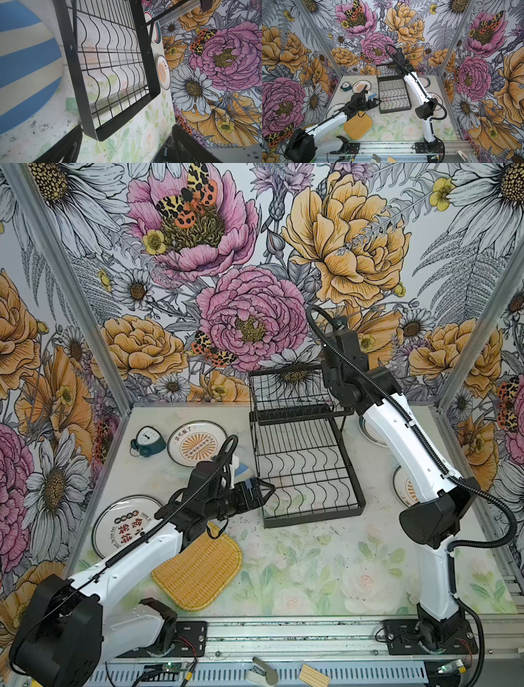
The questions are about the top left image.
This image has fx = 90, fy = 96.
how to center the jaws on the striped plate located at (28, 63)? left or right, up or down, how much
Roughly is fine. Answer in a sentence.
Move 16 centimeters left and 4 centimeters up to align with the striped plate located at (28, 63).
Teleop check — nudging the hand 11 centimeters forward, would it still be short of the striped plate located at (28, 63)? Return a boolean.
False
